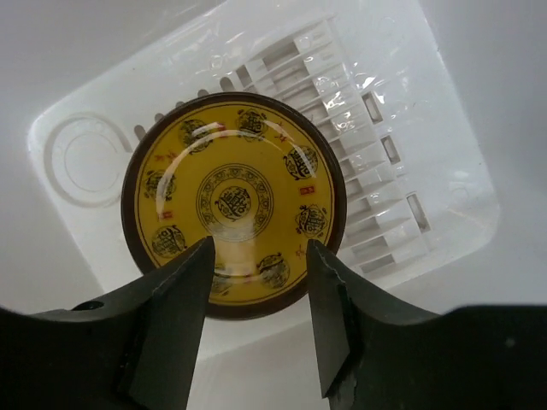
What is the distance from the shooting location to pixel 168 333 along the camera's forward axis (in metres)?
0.086

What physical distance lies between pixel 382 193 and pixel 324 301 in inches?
6.15

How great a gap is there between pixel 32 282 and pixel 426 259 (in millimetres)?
276

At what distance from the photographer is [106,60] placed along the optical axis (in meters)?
0.232

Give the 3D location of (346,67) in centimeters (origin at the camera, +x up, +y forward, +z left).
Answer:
(9.7, 22.5, -4.9)

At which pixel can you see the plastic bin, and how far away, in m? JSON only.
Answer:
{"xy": [85, 157], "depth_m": 0.257}

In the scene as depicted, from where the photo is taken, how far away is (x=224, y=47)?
23.2 cm

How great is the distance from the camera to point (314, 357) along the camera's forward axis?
0.954 feet

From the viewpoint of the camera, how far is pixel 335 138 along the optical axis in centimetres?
23.3

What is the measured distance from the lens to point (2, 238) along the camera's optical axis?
21.5cm

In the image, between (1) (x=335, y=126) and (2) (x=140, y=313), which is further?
(1) (x=335, y=126)

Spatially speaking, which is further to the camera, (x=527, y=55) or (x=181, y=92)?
(x=181, y=92)

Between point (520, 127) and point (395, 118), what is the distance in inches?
2.81

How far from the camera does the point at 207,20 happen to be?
0.228 metres

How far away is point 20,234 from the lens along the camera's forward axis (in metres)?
0.228

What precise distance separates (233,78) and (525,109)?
0.590ft

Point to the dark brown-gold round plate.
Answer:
(232,204)

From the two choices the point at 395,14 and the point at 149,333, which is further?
the point at 395,14

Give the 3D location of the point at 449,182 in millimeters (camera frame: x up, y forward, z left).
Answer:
(19, 230, -121)
